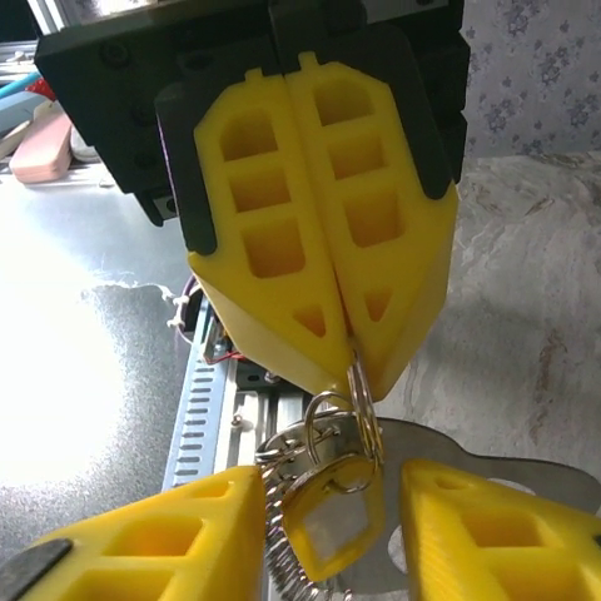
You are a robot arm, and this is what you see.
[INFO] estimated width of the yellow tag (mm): 20
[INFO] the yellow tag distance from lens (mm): 93
